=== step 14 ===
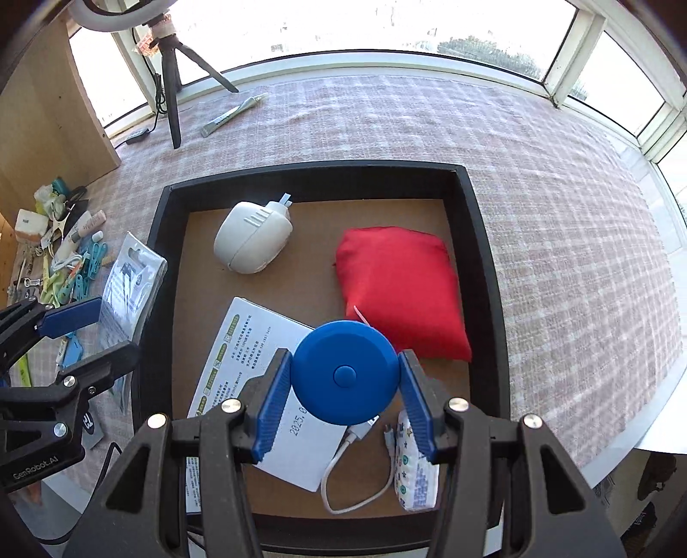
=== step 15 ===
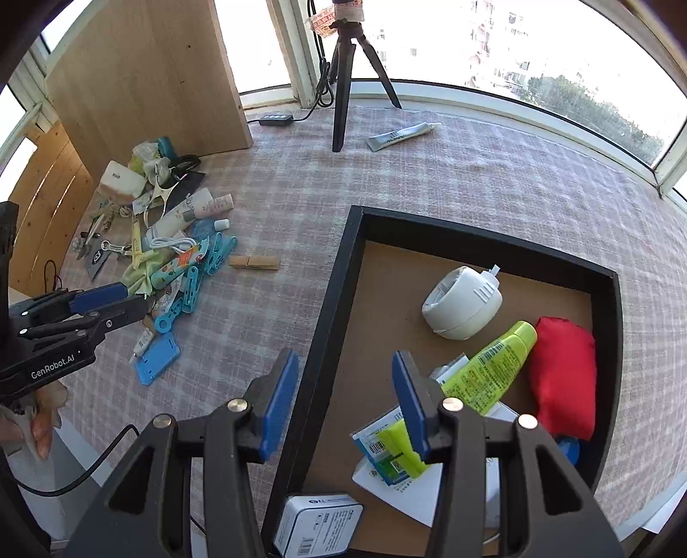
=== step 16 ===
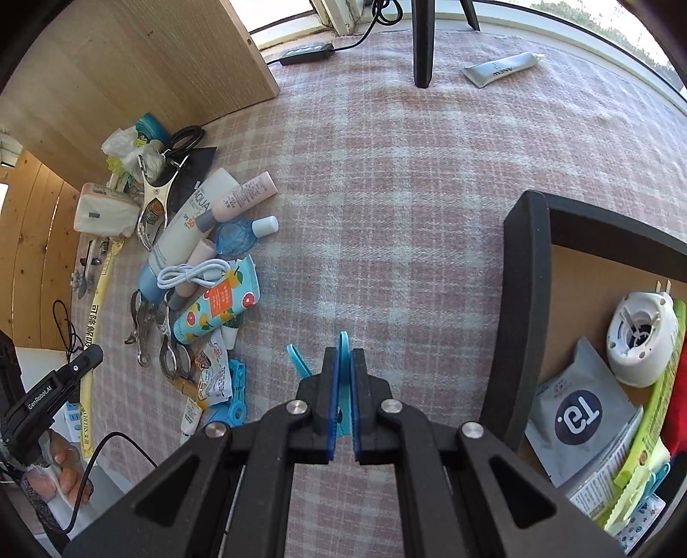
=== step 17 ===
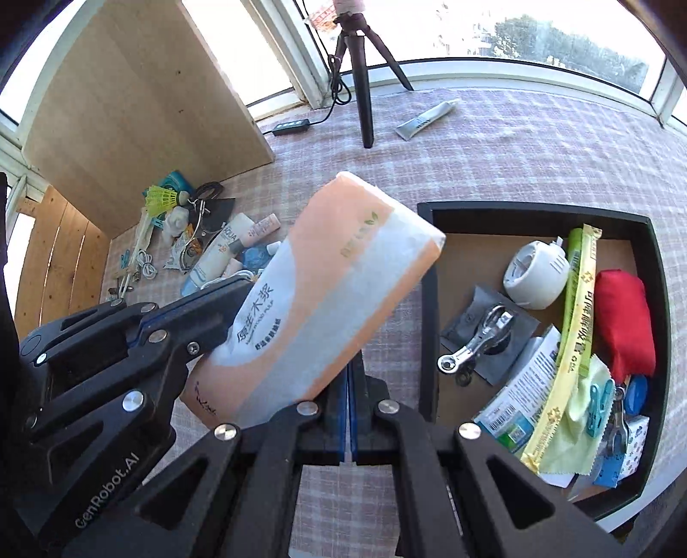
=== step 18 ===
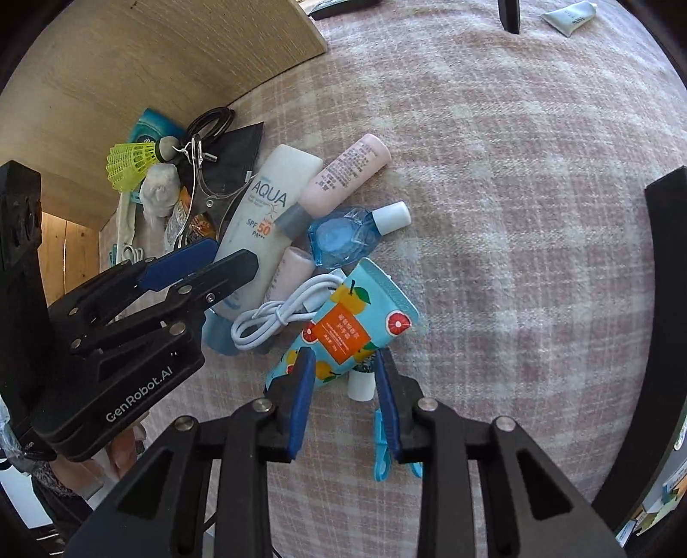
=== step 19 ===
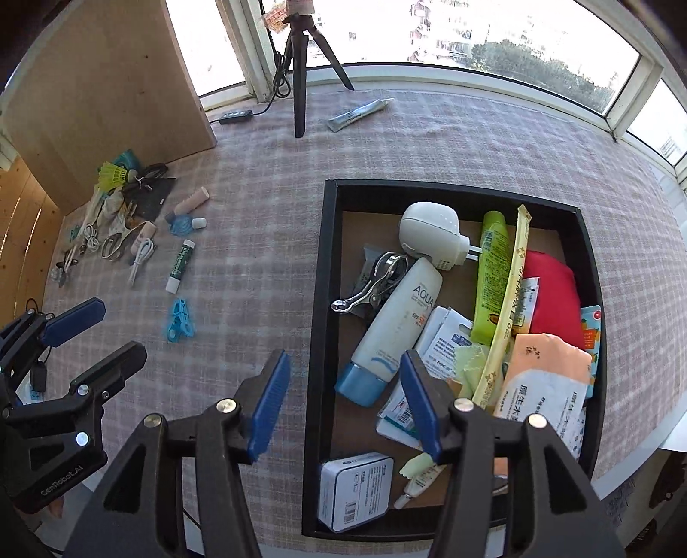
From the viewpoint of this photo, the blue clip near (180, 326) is 261mm away.
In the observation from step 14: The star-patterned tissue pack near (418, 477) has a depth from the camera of 144mm.
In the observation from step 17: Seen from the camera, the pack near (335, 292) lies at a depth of 75mm.
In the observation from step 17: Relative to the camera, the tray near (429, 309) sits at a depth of 207mm.
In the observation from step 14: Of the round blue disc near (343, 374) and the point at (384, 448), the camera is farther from the point at (384, 448).
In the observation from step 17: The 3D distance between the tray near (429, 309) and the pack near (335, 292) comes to 152mm.
